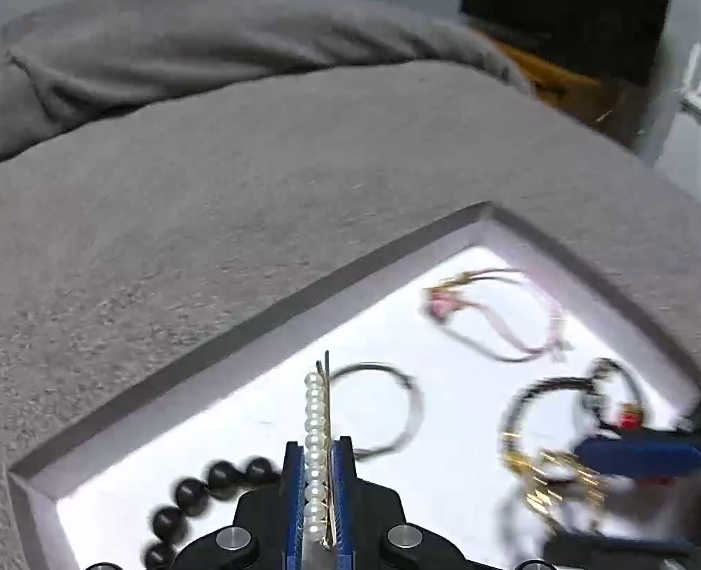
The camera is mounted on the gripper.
### What's the distance to the point at (x=0, y=158) from the camera position? Tell me briefly.
It's 37.5 centimeters away.

### Is the point at (x=298, y=170) more than 19 centimeters from where the picture was taken? Return a boolean.
True

### Of the point at (x=184, y=469) and the point at (x=612, y=120), is the latter farther from the camera? Return a boolean.
True

### Depth to the point at (x=366, y=545), please. Tell me briefly.
Around 7.4 centimeters.

### Along the viewing direction, how far away is the point at (x=440, y=13)? Tell me briefly.
That's 161.8 centimeters.

### Tell me the distance from the viewpoint to the point at (x=295, y=435). Tell me briefly.
Depth: 17.5 centimeters.

